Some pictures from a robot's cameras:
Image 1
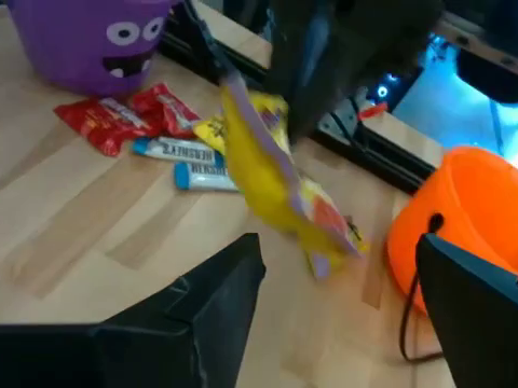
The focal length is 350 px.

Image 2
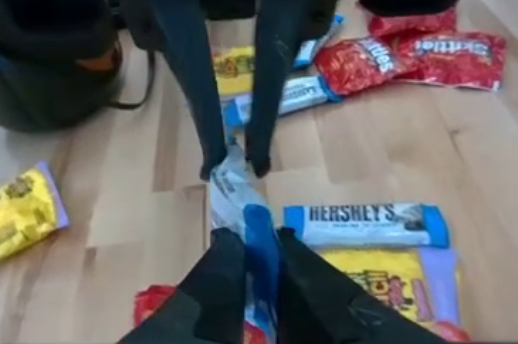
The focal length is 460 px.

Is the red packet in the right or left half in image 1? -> Left
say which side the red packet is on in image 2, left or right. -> Right
